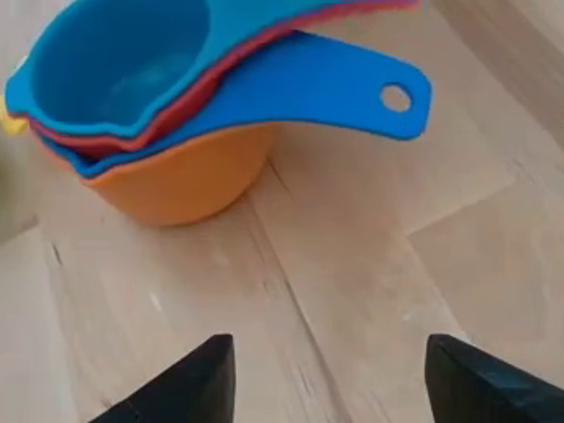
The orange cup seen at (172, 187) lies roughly 109 mm from the fingertips.
